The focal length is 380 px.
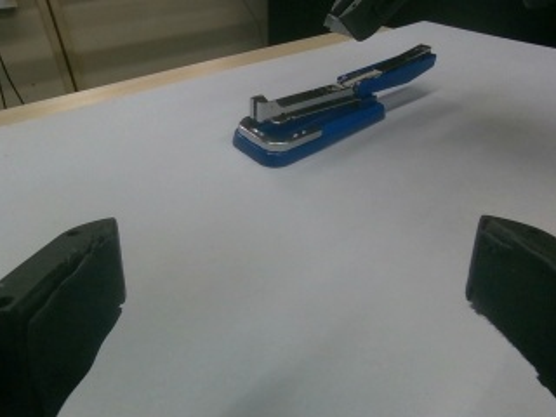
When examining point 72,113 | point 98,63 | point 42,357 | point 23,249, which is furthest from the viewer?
point 98,63

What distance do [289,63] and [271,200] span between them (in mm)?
261

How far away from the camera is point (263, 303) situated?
0.587 ft

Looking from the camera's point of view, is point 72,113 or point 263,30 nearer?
point 72,113

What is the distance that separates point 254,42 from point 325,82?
145.9 centimetres

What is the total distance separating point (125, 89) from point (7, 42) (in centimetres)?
101.3

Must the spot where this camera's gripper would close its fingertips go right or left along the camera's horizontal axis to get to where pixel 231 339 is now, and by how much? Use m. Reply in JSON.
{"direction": "left", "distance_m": 0.024}

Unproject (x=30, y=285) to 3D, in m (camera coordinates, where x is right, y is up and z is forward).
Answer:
(-0.043, -0.013, 0.063)

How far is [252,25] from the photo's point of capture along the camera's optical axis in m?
1.661

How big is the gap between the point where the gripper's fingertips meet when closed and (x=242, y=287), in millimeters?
81

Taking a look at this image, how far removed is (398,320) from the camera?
0.174m

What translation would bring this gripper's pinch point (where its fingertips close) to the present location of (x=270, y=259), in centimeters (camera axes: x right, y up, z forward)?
(-0.8, -2.0, 8.7)

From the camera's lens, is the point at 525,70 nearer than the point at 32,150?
No

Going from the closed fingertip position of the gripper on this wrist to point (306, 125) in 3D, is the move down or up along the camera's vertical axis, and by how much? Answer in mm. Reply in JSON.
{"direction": "up", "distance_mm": 69}

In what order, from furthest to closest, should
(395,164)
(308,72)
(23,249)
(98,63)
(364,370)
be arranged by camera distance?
1. (98,63)
2. (308,72)
3. (395,164)
4. (23,249)
5. (364,370)

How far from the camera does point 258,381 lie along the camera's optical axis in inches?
5.90

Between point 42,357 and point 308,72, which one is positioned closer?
point 42,357

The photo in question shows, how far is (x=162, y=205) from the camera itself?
0.233m

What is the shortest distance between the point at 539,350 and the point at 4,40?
146.4cm

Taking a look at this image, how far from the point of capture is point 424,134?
31.3 centimetres

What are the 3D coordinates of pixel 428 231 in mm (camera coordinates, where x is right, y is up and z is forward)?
(86, -13, 221)

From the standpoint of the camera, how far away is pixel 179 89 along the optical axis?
0.377 m

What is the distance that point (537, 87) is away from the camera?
0.396 metres

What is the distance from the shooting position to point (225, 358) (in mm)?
156

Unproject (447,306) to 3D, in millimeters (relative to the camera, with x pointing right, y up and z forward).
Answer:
(79, -46, 181)

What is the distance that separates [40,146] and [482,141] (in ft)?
1.144
